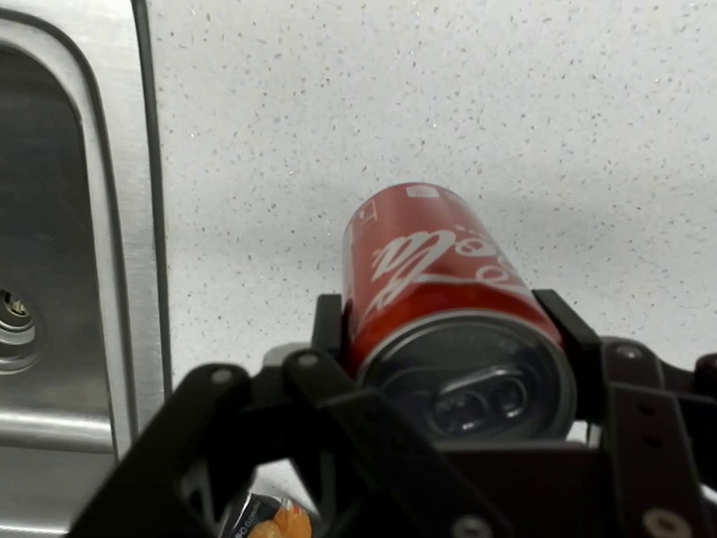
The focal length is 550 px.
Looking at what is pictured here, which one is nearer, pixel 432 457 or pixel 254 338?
pixel 432 457

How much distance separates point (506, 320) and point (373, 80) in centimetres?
23.4

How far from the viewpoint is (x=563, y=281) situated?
0.385 meters

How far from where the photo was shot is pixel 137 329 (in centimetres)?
39.2

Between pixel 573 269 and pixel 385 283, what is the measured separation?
0.892 feet

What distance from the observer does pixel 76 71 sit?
32.3 centimetres

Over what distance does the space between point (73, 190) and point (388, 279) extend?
0.432 metres

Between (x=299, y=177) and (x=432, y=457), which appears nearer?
(x=432, y=457)

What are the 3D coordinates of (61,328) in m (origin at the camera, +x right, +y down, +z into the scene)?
(-0.304, 0.061, 0.547)

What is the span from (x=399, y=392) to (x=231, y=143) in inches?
9.80

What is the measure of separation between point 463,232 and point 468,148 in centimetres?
19.5

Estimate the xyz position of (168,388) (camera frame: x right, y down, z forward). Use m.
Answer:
(-0.147, 0.093, 0.417)

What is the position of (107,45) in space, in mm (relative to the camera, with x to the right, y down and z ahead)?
(-147, -131, 312)

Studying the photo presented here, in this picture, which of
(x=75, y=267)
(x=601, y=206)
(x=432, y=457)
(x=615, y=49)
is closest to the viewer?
(x=432, y=457)

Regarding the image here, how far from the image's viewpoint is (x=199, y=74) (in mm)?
324

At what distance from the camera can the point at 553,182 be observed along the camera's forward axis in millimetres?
355

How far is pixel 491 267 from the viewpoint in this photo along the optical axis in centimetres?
14.8

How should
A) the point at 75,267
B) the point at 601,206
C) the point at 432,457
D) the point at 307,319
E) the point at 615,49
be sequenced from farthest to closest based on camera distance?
1. the point at 75,267
2. the point at 307,319
3. the point at 601,206
4. the point at 615,49
5. the point at 432,457

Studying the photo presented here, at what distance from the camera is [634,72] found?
32.7 centimetres

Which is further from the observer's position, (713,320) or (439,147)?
(713,320)

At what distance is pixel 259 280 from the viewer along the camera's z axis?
0.381 meters

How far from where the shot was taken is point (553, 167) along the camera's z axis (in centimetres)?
35.1

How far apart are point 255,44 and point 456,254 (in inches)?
8.96
